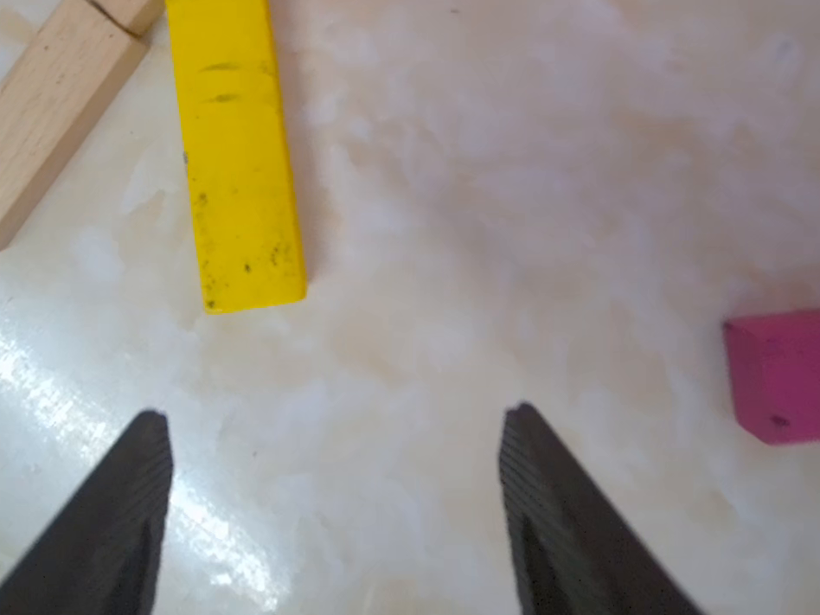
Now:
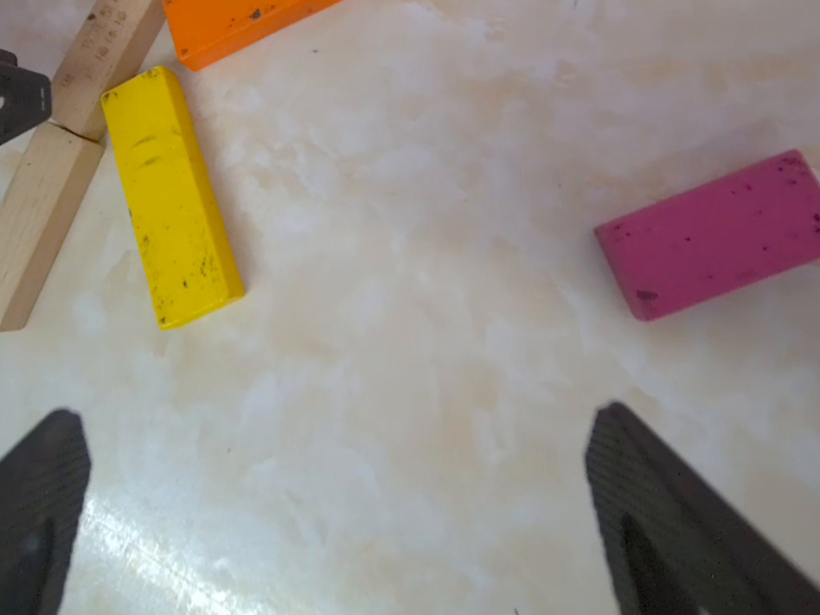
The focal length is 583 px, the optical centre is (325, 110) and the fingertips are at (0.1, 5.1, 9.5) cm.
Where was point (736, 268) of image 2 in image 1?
out of view
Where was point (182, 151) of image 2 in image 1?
[270, 97]
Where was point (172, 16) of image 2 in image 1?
out of view
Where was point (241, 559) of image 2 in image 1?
[248, 565]
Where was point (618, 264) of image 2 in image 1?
[746, 371]
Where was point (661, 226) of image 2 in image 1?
[813, 351]
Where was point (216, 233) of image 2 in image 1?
[294, 213]
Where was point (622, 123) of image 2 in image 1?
[785, 213]
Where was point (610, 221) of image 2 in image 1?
[743, 317]
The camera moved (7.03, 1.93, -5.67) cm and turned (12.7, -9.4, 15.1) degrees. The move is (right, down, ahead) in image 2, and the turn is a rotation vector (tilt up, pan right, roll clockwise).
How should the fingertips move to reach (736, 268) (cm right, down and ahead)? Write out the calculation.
In image 1: out of view, so can't triangulate
Depth: about 17.1 cm
Right of the camera: about 12.1 cm
Down from the camera: about 4.3 cm
From the fingertips = (right, down, depth) - fingertips = (12.1, 4.3, 17.1) - (0.1, 5.1, 9.5) = (12.0, -0.8, 7.6) cm
Would the fingertips close on that exact spot? no
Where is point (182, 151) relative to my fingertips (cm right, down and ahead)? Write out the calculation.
In image 1: (270, 97)
Lens distortion: small
With the camera's turn undone = (270, 97) rotated by (-12.7, 9.4, -15.1) degrees = (381, 229)
Parallax in x = 381 - 182 = 199 px
Pixels from centre = 381 - 325 = 56 px
Depth = (focal length * move right - pixels from centre * move ahead) / parallax = (583 * 7.03 - 56 * (-5.67)) / 199 = (4098.49 - (-317.52)) / 199 = 4416.01 / 199 = 22.2 cm
Right of the camera = (x - centre x) * depth / focal length = (182 - 325) * 22.2 / 583 = -5.4 cm
Down from the camera = (y - centre y) * depth / focal length = (151 - 110) * 22.2 / 583 = 1.6 cm
From the fingertips = (right, down, depth) - fingertips = (-5.4, 1.6, 22.2) - (0.1, 5.1, 9.5) = (-5.5, -3.5, 12.7) cm
Would the fingertips close on that exact spot? no
